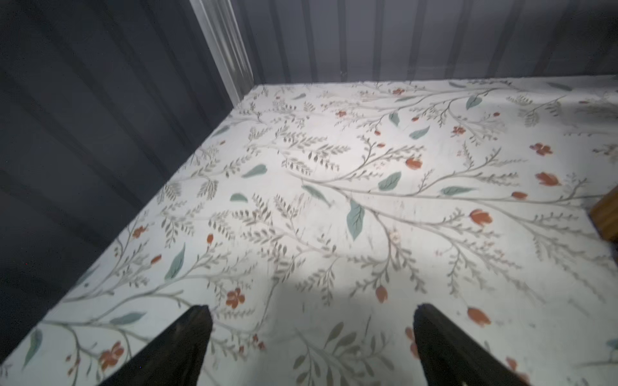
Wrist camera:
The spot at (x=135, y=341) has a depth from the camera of 16 cm.
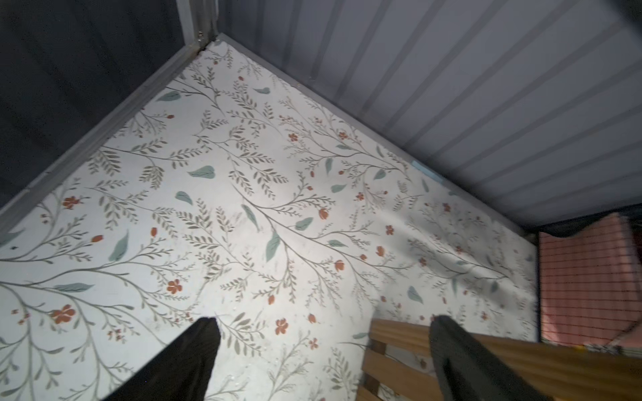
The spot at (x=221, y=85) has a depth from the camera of 35 cm.
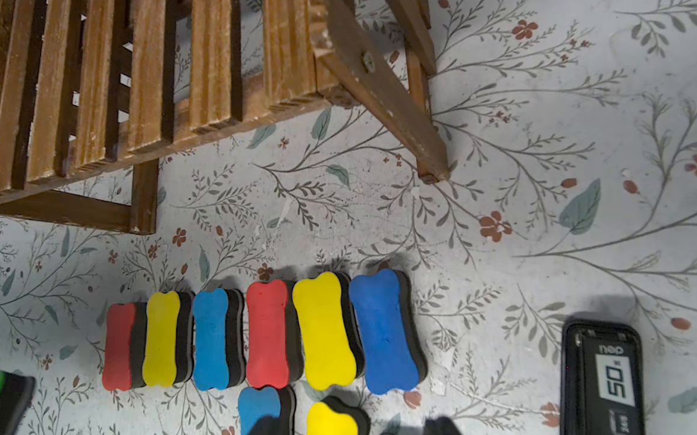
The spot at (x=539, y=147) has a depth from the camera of 25 cm.
